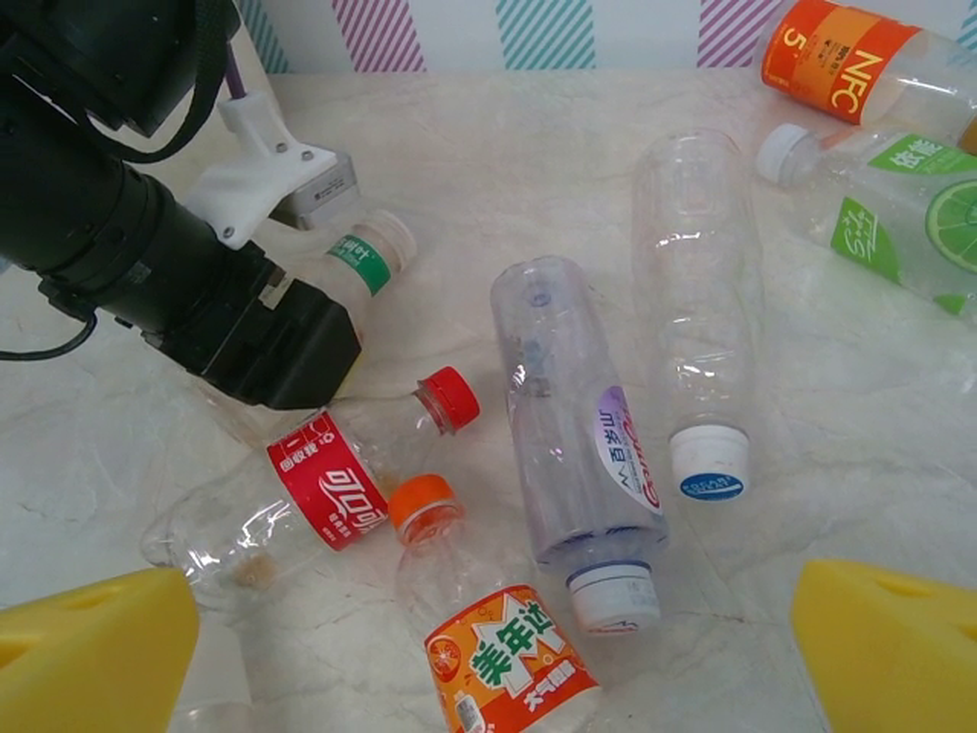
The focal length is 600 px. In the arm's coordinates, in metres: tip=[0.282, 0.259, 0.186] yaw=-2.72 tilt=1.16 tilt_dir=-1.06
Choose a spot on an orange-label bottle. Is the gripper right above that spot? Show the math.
Orange-label bottle: at (507, 668)
Going straight down, the gripper lands at: (567, 724)
Error right in the picture ≈ -0.018 m
Error up in the picture ≈ 0.016 m
Picture right, in the arm's axes = (cos(yaw), sin(yaw)) = (cos(-2.72), sin(-2.72)) = (-0.912, -0.409)
Picture up, in the arm's axes = (-sin(yaw), cos(yaw)) = (0.409, -0.912)
Move = error right * picture right + error up * picture up = -0.018 * (-0.912, -0.409) + 0.016 * (0.409, -0.912) = (0.023, -0.007) m
Goal = tip + move = (0.282, 0.259) + (0.023, -0.007) = (0.305, 0.252) m
Length of the move = sqrt(0.023^2 + (-0.007)^2) = 0.024 m
Lined up (within 0.02 m)? 0.024 >= 0.02, so no
